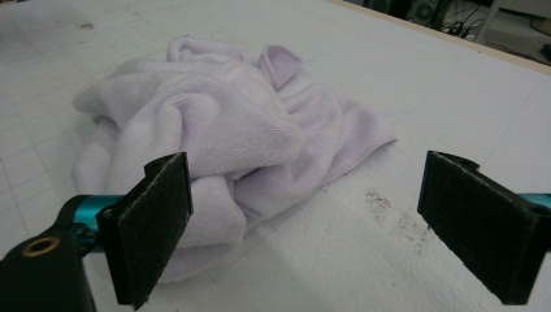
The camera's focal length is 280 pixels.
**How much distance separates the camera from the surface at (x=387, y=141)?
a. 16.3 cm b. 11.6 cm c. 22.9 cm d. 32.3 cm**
c

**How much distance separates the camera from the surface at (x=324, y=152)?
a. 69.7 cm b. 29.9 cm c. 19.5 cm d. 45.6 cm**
c

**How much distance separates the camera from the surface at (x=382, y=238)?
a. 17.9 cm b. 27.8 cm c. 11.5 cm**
a

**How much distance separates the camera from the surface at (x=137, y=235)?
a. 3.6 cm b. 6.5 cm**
b

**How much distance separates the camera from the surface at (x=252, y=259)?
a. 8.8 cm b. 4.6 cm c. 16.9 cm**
c

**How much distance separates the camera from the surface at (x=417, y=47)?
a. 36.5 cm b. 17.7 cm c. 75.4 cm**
a

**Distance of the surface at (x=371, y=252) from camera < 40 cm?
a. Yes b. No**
a

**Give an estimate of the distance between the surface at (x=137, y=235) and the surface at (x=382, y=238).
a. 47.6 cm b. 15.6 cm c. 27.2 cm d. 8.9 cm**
b

